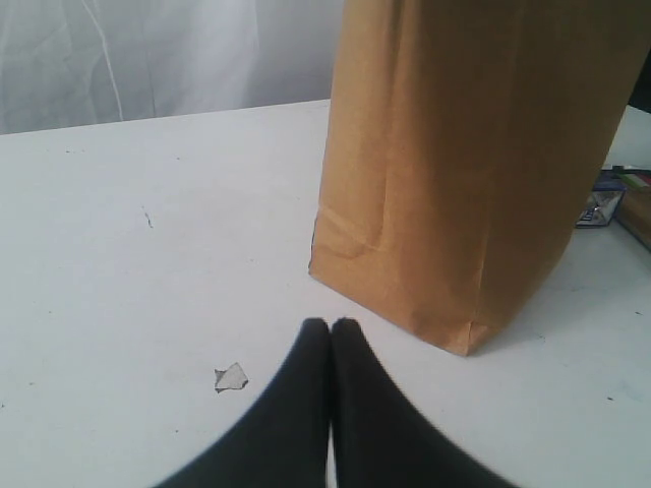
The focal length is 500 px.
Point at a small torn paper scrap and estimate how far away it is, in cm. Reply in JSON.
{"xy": [231, 378], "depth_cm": 31.4}
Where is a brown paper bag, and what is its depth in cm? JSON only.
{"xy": [475, 112], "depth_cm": 25.4}
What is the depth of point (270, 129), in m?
0.67
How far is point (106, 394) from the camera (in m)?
0.30
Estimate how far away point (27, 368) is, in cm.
31.3
